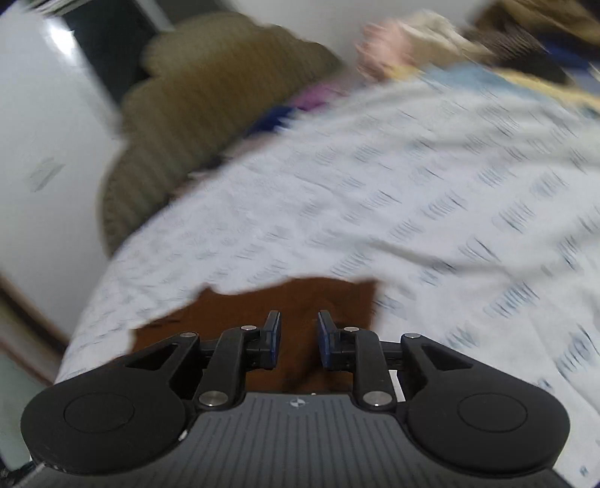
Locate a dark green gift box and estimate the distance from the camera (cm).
I can't tell, because I don't see any dark green gift box.
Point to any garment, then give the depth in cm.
(x=300, y=300), 26.3 cm
